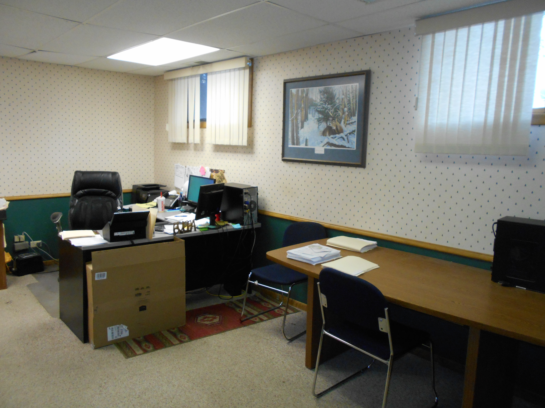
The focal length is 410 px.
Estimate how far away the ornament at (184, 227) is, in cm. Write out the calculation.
Opposite edges: (172, 228), (195, 225)
True span across the line of sight ~ 18.5 cm
Span in pixels = sqrt((195 - 172)**2 + (228 - 225)**2) = 23 px
Distance = focal length * true span / span in pixels = 410 * 18.5 / 23 = 329.8 cm
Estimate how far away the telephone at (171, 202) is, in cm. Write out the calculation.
Opposite edges: (164, 201), (177, 201)
True span across the line of sight ~ 15.4 cm
Span in pixels = 177 - 164 = 13 px
Distance = focal length * true span / span in pixels = 410 * 15.4 / 13 = 485.7 cm
